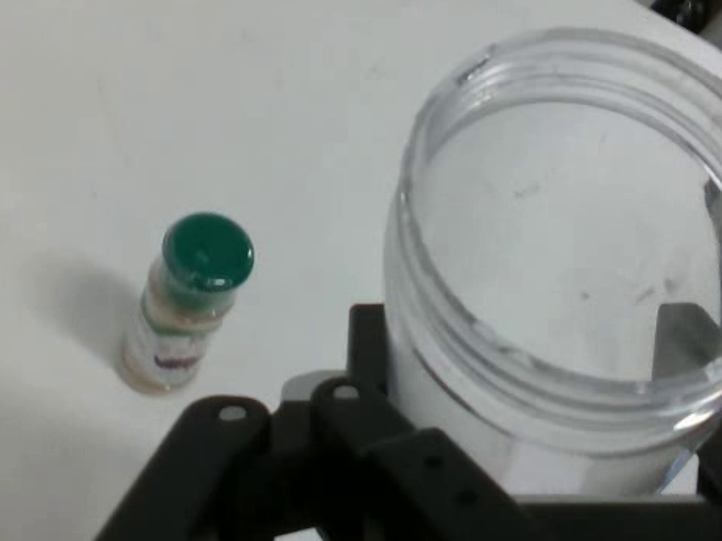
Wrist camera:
### depth of the spot at pixel (326,226)
A rough figure will do. Don't use digits.
fifty-three centimetres

### Where in the image can you see a small green-capped bottle? Don't guess: give "NOT_FOUND" if it isn't shown.
(185,304)

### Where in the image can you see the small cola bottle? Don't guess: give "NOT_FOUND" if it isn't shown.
NOT_FOUND

